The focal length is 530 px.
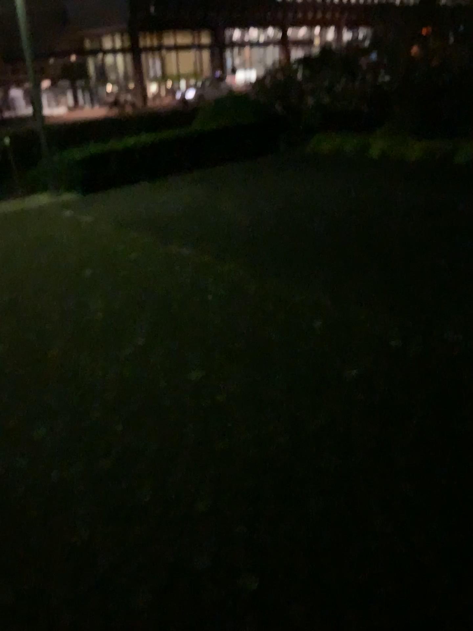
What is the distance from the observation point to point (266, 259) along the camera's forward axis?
4.90m

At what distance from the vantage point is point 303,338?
348 centimetres

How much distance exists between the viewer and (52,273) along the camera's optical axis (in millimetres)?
4977

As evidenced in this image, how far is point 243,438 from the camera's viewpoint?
8.56 feet

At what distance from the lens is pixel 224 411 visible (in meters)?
2.82

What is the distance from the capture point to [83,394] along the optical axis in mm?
3051

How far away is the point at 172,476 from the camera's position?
2.41m

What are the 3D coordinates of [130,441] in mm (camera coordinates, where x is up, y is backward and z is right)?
(-658, -2652, -521)

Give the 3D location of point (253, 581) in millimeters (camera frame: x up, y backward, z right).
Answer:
(-972, -1903, 65)

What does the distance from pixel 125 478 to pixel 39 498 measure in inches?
14.8

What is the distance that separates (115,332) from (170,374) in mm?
734

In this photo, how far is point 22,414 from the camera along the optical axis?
292 centimetres

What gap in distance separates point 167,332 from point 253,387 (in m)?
0.92

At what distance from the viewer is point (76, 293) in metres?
4.45

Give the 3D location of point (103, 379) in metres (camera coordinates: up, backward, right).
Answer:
(-0.42, -3.18, -0.79)
